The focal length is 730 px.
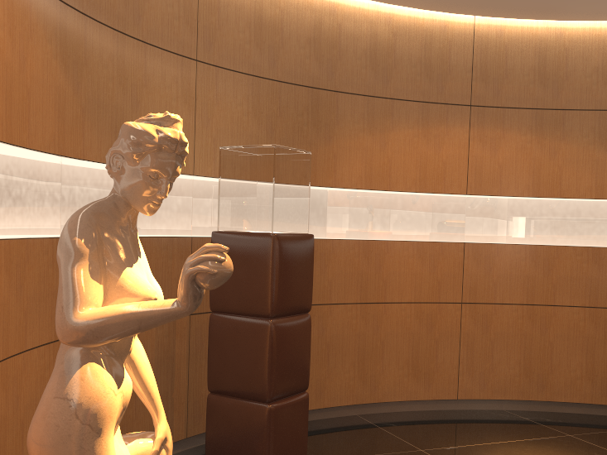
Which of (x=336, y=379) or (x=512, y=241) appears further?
(x=512, y=241)

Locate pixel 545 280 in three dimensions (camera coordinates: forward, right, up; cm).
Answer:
(630, 207, -45)

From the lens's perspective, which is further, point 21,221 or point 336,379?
point 336,379

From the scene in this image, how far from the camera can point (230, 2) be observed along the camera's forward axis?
5.08m

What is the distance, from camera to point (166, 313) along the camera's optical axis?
1702 millimetres

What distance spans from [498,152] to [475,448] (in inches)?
98.5

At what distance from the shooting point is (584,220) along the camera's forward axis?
6.28 meters

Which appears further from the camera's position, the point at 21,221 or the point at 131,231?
the point at 21,221

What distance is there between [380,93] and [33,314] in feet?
11.6

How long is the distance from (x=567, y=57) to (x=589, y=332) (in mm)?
2332

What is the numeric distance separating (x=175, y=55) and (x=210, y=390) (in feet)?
6.87

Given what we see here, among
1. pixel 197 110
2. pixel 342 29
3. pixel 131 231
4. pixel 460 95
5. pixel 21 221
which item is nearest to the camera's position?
pixel 131 231

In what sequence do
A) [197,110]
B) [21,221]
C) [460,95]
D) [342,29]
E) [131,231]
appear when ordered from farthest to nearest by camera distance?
[460,95] → [342,29] → [197,110] → [21,221] → [131,231]

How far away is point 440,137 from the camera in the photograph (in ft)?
20.3

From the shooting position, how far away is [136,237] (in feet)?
6.52

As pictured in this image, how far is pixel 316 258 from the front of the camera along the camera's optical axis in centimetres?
570

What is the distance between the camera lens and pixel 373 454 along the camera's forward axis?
16.3 feet

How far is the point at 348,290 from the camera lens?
5869 millimetres

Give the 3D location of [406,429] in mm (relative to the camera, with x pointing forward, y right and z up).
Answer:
(5608, 792, -1561)

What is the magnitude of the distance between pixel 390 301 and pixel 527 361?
4.42ft

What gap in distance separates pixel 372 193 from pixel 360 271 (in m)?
0.64

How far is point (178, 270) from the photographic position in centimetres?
472

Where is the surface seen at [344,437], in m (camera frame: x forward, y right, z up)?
(5.35, 0.31, -1.55)
